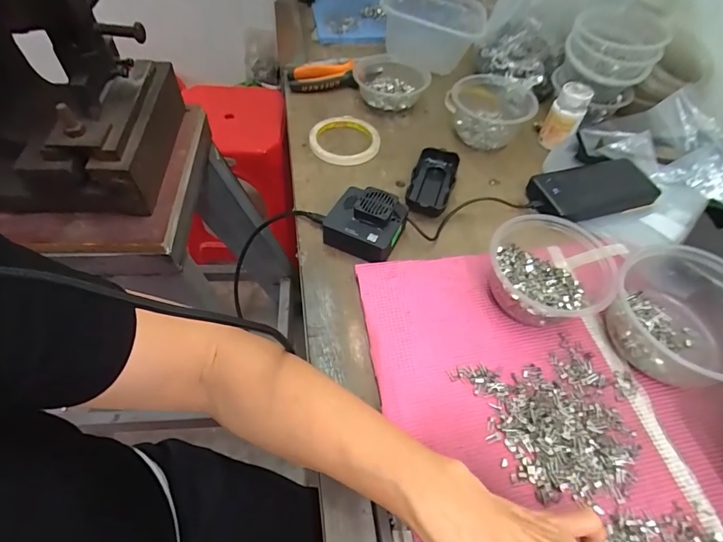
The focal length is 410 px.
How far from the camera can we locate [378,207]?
0.446m

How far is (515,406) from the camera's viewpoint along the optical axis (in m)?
0.357

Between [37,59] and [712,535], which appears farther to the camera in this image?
[37,59]

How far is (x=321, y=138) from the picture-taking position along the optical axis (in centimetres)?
57.8

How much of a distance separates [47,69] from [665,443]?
78.9 centimetres

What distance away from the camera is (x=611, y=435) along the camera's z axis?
0.347 meters

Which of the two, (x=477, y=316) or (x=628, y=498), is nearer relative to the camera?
(x=628, y=498)

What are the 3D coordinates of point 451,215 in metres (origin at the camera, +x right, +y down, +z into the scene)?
(0.109, -0.067, 0.496)

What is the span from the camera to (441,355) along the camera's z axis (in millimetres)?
385

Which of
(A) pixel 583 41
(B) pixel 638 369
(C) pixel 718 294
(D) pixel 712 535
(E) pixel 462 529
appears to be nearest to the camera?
(E) pixel 462 529

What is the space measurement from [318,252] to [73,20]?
340 mm

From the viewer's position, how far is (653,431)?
354 mm

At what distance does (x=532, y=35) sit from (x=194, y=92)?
2.577ft

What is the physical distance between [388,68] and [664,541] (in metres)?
0.647

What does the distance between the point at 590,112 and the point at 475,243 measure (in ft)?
0.979

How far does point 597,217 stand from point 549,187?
0.228ft

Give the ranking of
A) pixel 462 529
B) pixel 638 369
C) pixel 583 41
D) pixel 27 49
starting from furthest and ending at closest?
pixel 583 41, pixel 27 49, pixel 638 369, pixel 462 529

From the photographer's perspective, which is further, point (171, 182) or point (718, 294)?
point (171, 182)

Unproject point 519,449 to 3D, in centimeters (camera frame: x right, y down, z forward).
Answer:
(13.0, 14.6, 33.7)

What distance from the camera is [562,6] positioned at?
0.631 metres

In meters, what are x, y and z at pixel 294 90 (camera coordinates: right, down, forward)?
(-0.104, -0.282, 0.638)

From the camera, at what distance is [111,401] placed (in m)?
0.268

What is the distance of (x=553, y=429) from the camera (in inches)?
13.59
